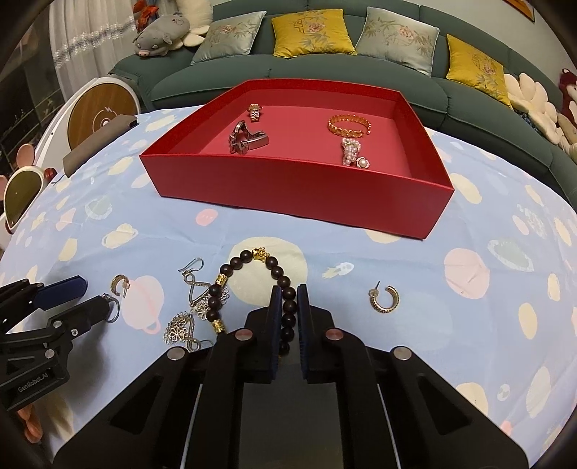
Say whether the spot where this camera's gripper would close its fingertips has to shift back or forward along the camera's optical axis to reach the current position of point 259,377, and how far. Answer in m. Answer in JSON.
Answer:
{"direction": "back", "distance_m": 0.062}

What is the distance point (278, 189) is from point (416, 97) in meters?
0.796

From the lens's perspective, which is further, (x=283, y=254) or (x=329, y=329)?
(x=283, y=254)

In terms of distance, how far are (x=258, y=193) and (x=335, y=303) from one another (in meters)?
0.090

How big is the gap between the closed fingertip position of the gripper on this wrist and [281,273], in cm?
1.4

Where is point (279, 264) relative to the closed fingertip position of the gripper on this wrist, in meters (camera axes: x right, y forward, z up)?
(-0.007, 0.012, 0.017)

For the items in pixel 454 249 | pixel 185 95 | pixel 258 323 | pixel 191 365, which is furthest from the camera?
pixel 185 95

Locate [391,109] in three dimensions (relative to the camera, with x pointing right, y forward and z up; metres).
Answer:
(0.154, 0.269, 0.186)

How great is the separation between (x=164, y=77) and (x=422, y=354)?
1.483 m

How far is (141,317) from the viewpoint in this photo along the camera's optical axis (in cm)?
11.8

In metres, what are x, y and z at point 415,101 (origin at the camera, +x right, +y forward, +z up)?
(0.460, 0.600, 0.478)

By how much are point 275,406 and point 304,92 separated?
1.200ft

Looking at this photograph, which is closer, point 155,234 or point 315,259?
point 315,259

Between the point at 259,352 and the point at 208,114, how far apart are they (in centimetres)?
26.1

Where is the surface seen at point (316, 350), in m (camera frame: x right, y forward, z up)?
(0.010, 0.074, -0.044)

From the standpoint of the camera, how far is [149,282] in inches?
5.31

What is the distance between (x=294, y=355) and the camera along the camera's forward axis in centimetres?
10.5

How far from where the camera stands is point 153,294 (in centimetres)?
12.9

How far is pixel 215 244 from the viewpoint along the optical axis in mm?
154

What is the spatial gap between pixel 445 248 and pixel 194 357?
17.5 centimetres

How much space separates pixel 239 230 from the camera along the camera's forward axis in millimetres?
160

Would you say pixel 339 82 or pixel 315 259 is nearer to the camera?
pixel 315 259

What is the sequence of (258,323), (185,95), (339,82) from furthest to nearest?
1. (185,95)
2. (339,82)
3. (258,323)

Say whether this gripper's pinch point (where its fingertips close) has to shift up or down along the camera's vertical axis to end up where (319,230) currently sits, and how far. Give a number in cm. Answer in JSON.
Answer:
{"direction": "up", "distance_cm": 3.9}

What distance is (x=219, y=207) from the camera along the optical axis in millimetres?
177

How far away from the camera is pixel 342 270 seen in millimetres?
136

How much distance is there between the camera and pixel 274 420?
83 millimetres
